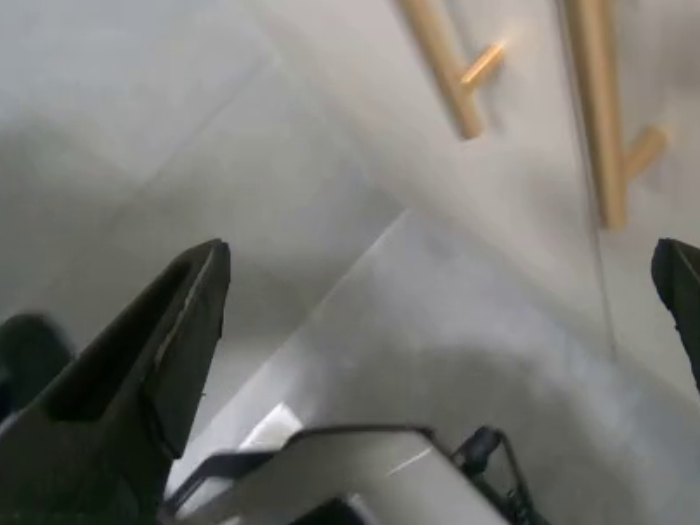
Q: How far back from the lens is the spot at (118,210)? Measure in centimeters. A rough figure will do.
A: 64
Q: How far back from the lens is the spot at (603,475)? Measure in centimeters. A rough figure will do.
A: 66
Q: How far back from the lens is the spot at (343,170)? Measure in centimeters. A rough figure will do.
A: 78
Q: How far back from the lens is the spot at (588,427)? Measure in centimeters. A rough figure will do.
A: 69
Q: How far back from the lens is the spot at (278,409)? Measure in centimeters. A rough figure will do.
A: 94
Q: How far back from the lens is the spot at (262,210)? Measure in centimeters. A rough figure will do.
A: 75
